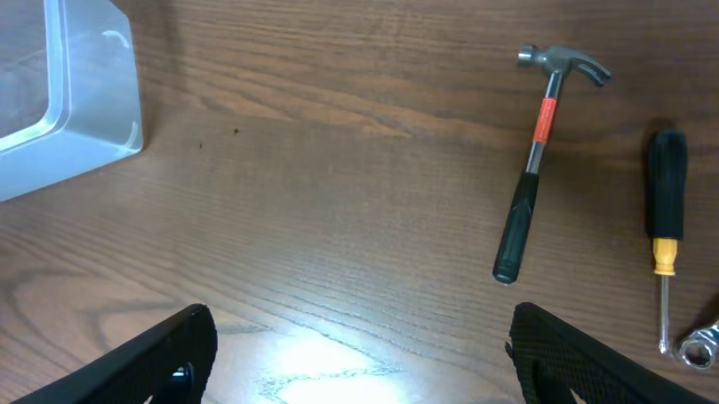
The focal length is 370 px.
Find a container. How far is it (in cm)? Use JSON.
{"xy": [71, 119], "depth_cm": 27.5}
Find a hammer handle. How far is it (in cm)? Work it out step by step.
Pixel: (510, 251)
Opposite edges: (503, 281), (530, 172)
Apparent span = √((530 − 503)² + (281 − 172)²) = 112 px
True span ≈ 8.1 cm
Depth = focal length × true span ÷ apparent span = 370 × 8.1 ÷ 112 = 26.8 cm
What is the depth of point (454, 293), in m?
0.273
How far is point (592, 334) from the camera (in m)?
0.249
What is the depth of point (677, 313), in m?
0.240
